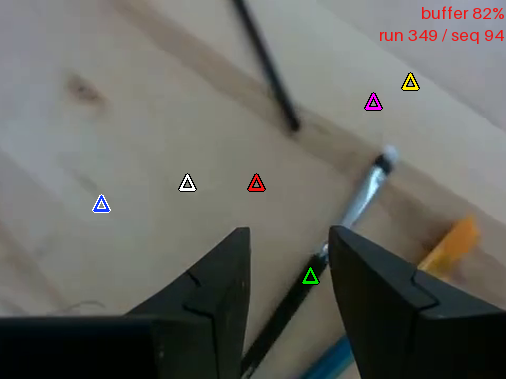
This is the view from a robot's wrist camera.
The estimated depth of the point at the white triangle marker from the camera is 13.9 centimeters.
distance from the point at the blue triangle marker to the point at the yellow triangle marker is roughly 13.5 centimeters
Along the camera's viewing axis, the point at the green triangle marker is 12.8 centimeters out.
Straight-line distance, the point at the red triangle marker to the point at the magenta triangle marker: 5.8 centimeters.
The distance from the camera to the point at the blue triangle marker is 14.0 centimeters.
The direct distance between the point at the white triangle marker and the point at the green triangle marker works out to 6.0 centimeters.
